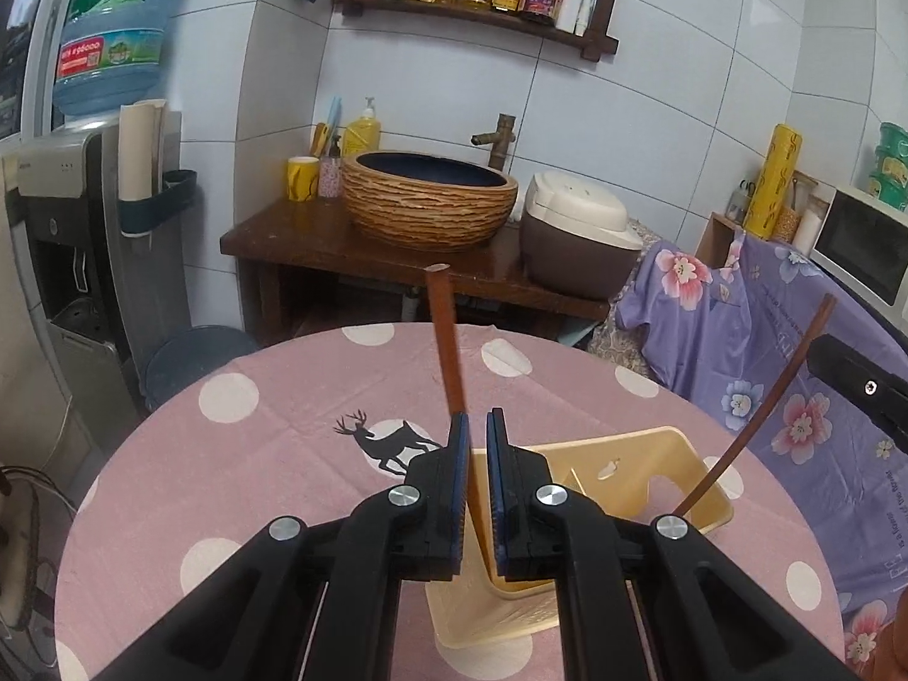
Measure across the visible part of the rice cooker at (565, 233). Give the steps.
Real size: about 22.7 cm
Endpoints: (520, 222), (640, 252)
Size in the image = sqrt((640 - 520)^2 + (252 - 222)^2) = 124 px
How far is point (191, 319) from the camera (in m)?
0.80
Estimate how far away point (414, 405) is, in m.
0.39
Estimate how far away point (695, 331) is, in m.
0.70
